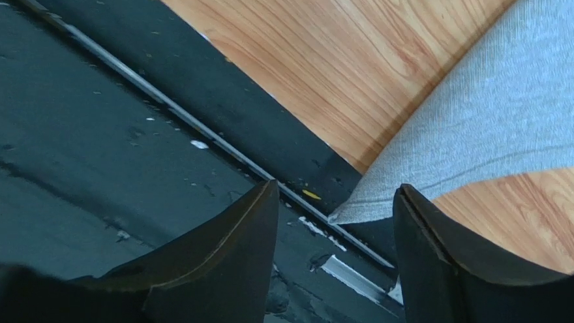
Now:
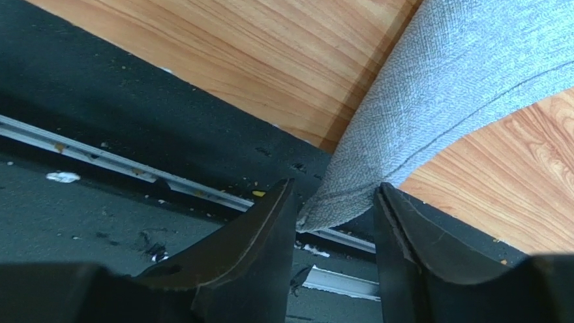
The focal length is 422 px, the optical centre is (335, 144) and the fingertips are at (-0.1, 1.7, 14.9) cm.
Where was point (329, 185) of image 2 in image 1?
[357, 194]
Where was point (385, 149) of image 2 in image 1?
[398, 176]
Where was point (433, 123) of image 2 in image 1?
[437, 168]
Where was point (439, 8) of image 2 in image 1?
[447, 90]
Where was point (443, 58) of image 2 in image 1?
[446, 122]
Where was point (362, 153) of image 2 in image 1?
[382, 175]
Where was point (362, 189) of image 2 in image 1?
[379, 201]
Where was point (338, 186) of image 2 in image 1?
[363, 196]
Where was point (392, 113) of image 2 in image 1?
[406, 152]
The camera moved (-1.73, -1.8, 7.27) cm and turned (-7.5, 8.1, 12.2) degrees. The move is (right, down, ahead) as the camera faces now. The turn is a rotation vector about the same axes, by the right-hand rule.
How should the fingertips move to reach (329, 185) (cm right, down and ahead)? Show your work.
Same point in image 1: (357, 194)
Lens distortion: small
Without the rotation = (357, 194) rotated by (7.5, -8.1, -12.2) degrees = (302, 139)
Shift in y = 139 − 185 = -46 px
Pixels from centre = 139 − 144 = -5 px
Depth = (focal length × move down − pixels from centre × move ahead) / shift = (422 × (-1.8) − (-5) × 7.27) / (-46) = (-759.6 − (-36.35)) / (-46) = -723.25 / (-46) = 15.7 cm
Right of the camera = (x − centre x) × depth / focal length = (329 − 335) × 15.7 / 422 = -0.2 cm
Down from the camera = (y − centre y) × depth / focal length = (185 − 144) × 15.7 / 422 = 1.5 cm
From the fingertips = (right, down, depth) − fingertips = (-0.2, 1.5, 15.7) − (-0.1, 1.7, 14.9) = (-0.1, -0.2, 0.8) cm
Would closing now pinch that exact spot? maybe
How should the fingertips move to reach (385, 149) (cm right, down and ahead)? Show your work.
Same point in image 1: (398, 176)
Lens distortion: small
Without the rotation = (398, 176) rotated by (7.5, -8.1, -12.2) degrees = (338, 113)
Shift in x = 338 − 385 = -47 px
Pixels from centre = 338 − 335 = 3 px
Depth = (focal length × move right − pixels from centre × move ahead) / shift = (422 × (-1.73) − 3 × 7.27) / (-47) = (-730.06 − 21.81) / (-47) = -751.87 / (-47) = 16.0 cm
Right of the camera = (x − centre x) × depth / focal length = (385 − 335) × 16.0 / 422 = 1.9 cm
Down from the camera = (y − centre y) × depth / focal length = (149 − 144) × 16.0 / 422 = 0.2 cm
From the fingertips = (right, down, depth) − fingertips = (1.9, 0.2, 16.0) − (-0.1, 1.7, 14.9) = (2.0, -1.5, 1.1) cm
Would closing now pinch that exact spot? no
